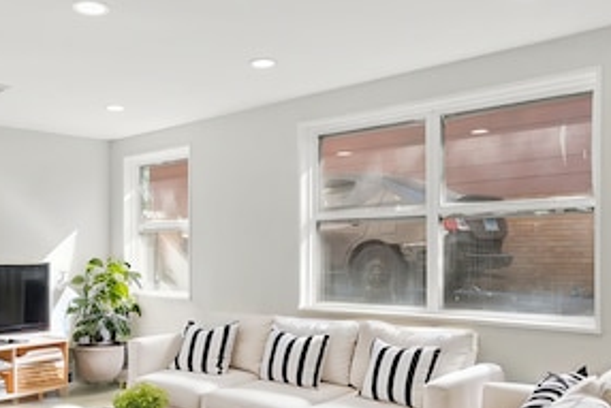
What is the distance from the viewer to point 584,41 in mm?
3621

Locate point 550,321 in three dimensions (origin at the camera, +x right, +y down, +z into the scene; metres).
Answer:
(1.34, 0.67, 3.68)

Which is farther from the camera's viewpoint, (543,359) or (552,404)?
(543,359)

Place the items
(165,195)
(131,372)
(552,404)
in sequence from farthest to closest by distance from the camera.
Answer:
(165,195) → (131,372) → (552,404)

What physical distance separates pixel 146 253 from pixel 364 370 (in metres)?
2.96

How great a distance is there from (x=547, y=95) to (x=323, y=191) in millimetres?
1646

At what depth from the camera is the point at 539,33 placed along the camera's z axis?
3594mm

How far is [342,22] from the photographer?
3.31m

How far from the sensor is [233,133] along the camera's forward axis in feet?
17.2

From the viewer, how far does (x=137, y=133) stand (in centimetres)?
600

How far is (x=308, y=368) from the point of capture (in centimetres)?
403

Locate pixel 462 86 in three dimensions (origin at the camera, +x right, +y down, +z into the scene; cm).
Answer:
(91, -68, 404)

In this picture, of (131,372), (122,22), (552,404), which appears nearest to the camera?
(552,404)

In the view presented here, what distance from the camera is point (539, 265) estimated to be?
3.81 meters

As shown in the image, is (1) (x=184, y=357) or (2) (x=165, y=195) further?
(2) (x=165, y=195)

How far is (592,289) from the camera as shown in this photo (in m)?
3.60

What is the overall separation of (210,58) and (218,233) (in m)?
1.87

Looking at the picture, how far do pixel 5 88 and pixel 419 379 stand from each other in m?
3.27

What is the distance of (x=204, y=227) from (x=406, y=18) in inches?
108

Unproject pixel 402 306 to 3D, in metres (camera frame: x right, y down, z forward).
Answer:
(0.63, 0.70, 4.33)

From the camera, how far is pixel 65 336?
18.8 feet

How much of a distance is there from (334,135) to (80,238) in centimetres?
275
